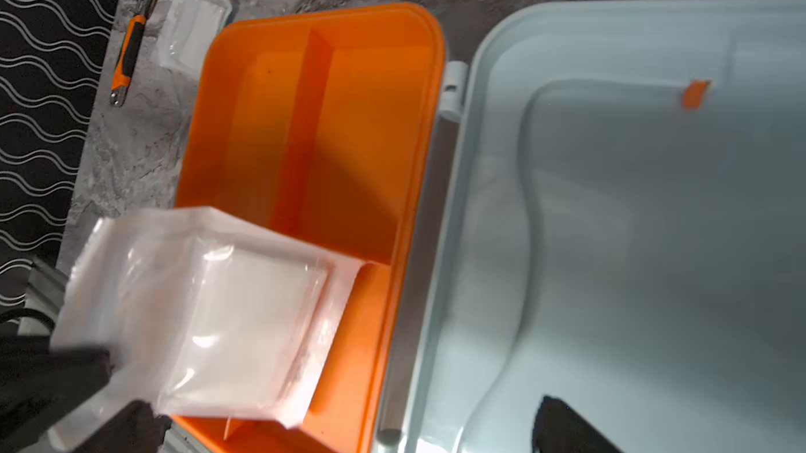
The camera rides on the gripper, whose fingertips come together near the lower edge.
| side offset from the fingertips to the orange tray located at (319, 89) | 2.0 centimeters to the left |
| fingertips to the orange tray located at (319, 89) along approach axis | 16.5 centimeters |
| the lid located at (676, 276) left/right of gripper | right |
